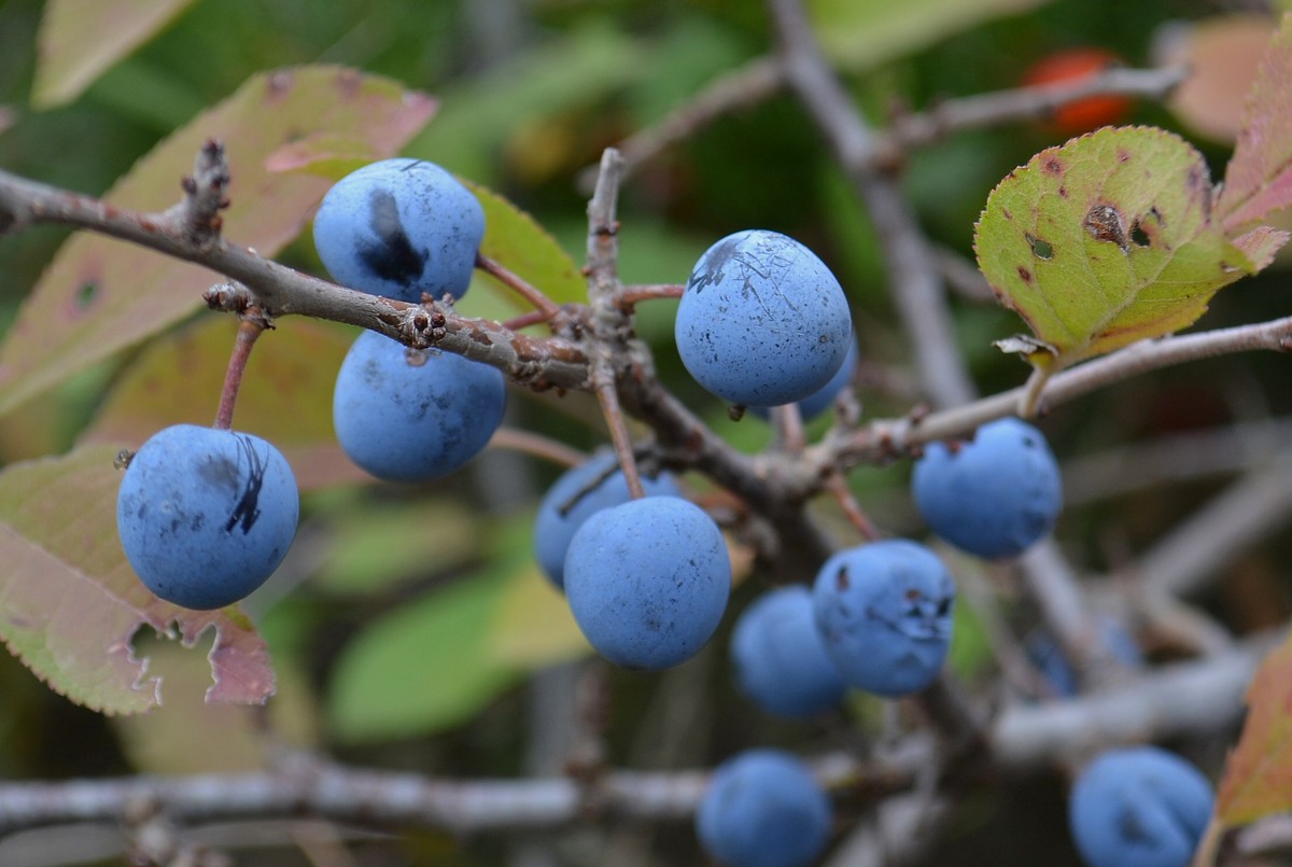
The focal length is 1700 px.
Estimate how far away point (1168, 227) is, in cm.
12.4
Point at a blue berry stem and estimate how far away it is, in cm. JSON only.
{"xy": [238, 364], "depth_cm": 12.3}
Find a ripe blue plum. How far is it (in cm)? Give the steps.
Location: (206, 515)
Opposite edges: (153, 592), (260, 438)
Apparent size = √((260 - 153)² + (592 - 438)²) = 188 px
Real size ≈ 1.4 cm
Distance from the camera = focal length × real size / apparent size = 1700 × 1.4 / 188 = 12.7 cm
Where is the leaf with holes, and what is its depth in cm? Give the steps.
Location: (1109, 241)
Opposite edges: (982, 267), (1268, 239)
Apparent size = √((1268 - 982)² + (267 - 239)²) = 287 px
Real size ≈ 2.2 cm
Distance from the camera = focal length × real size / apparent size = 1700 × 2.2 / 287 = 13.0 cm
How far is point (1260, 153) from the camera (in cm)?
12.6
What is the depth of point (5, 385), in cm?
17.3
